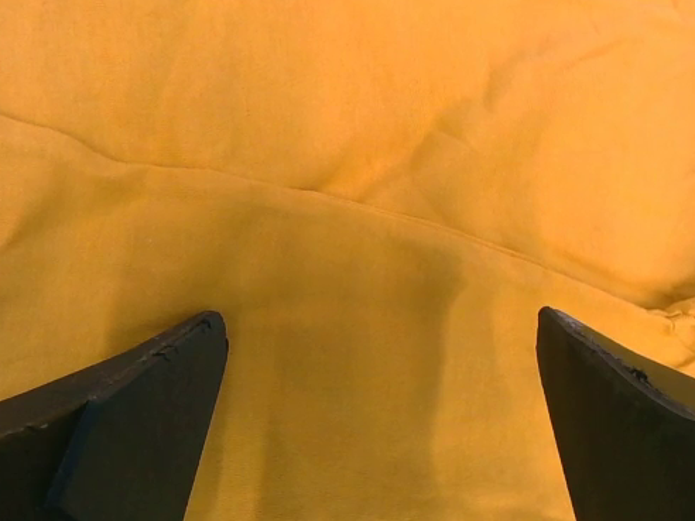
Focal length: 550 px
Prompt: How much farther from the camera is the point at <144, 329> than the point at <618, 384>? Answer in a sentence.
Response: The point at <144, 329> is more remote from the camera than the point at <618, 384> by 43mm.

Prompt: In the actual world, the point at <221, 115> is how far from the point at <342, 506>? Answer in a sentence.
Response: The segment joining the point at <221, 115> and the point at <342, 506> has a length of 110mm.

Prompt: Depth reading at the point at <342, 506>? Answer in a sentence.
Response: The image puts the point at <342, 506> at a depth of 148mm.

